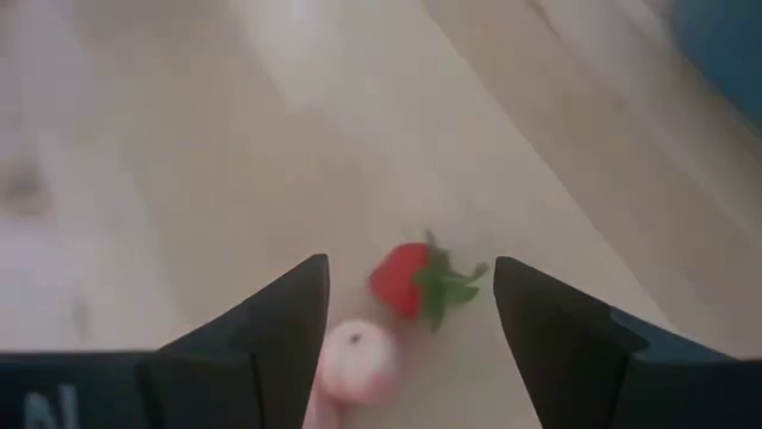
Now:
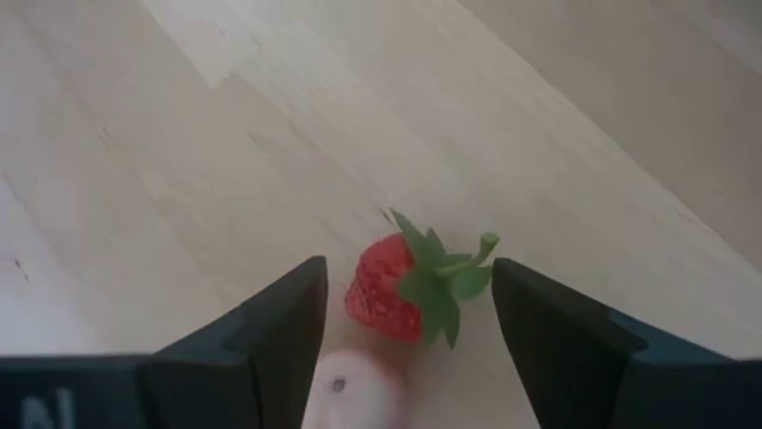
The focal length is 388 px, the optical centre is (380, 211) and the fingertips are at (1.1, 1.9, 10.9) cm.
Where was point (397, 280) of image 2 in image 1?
[410, 273]
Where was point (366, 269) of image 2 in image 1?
[389, 262]
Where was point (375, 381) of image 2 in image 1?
[382, 342]
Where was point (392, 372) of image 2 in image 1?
[395, 338]
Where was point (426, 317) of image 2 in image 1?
[425, 306]
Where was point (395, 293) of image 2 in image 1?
[409, 282]
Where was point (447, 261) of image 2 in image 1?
[449, 273]
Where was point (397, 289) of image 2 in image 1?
[409, 279]
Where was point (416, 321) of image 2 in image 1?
[418, 305]
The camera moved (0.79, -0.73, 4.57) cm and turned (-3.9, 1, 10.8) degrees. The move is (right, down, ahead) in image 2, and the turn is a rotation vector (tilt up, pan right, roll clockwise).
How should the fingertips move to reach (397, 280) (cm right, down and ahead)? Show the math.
Same point in image 1: (410, 273)
Lens distortion: small
Without the rotation = (410, 273) rotated by (3.9, -1, -10.8) degrees = (412, 240)
Shift in y = 240 − 280 = -40 px
Pixels from centre = 240 − 211 = 29 px
Depth = (focal length × move down − pixels from centre × move ahead) ÷ shift = (388 × (-0.73) − 29 × 4.57) ÷ (-40) = (-283.24 − 132.53) ÷ (-40) = -415.77 ÷ (-40) = 10.4 cm
Right of the camera = (x − centre x) × depth ÷ focal length = (397 − 380) × 10.4 ÷ 388 = 0.5 cm
Down from the camera = (y − centre y) × depth ÷ focal length = (280 − 211) × 10.4 ÷ 388 = 1.8 cm
From the fingertips = (right, down, depth) − fingertips = (0.5, 1.8, 10.4) − (1.1, 1.9, 10.9) = (-0.6, -0.1, -0.5) cm
Between the fingers? yes
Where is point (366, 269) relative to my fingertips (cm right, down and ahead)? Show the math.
Same point in image 1: (389, 262)
Lens distortion: small
Without the rotation = (389, 262) rotated by (3.9, -1, -10.8) degrees = (389, 234)
Shift in y = 234 − 269 = -35 px
Pixels from centre = 234 − 211 = 23 px
Depth = (focal length × move down − pixels from centre × move ahead) ÷ shift = (388 × (-0.73) − 23 × 4.57) ÷ (-35) = (-283.24 − 105.11) ÷ (-35) = -388.35 ÷ (-35) = 11.1 cm
Right of the camera = (x − centre x) × depth ÷ focal length = (366 − 380) × 11.1 ÷ 388 = -0.4 cm
Down from the camera = (y − centre y) × depth ÷ focal length = (269 − 211) × 11.1 ÷ 388 = 1.7 cm
From the fingertips = (right, down, depth) − fingertips = (-0.4, 1.7, 11.1) − (1.1, 1.9, 10.9) = (-1.5, -0.2, 0.2) cm
Between the fingers? yes
